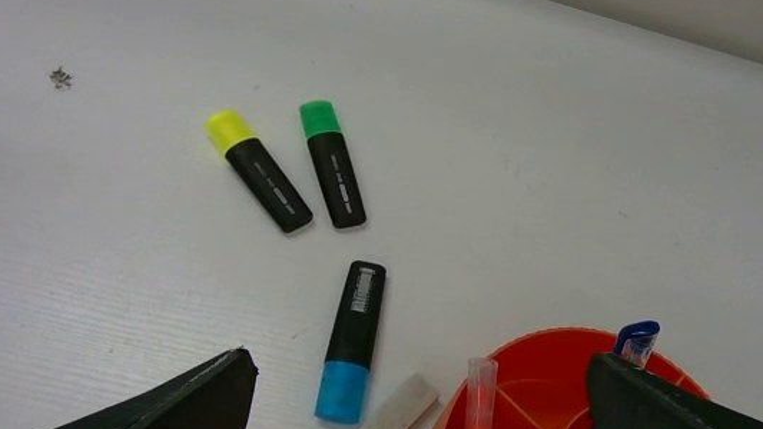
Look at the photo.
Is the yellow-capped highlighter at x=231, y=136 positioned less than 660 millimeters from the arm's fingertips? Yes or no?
Yes
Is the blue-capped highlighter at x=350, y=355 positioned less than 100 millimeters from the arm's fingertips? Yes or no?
No
